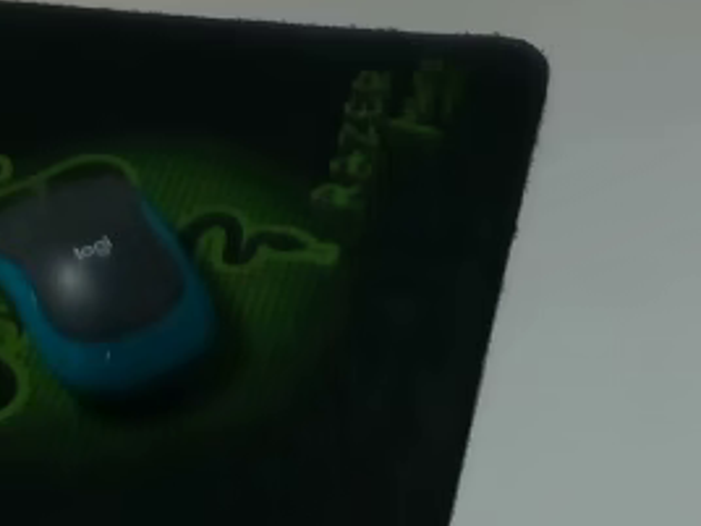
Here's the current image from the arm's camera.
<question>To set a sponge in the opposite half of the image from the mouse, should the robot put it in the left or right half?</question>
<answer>right</answer>
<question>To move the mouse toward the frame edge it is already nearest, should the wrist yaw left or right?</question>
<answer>right</answer>
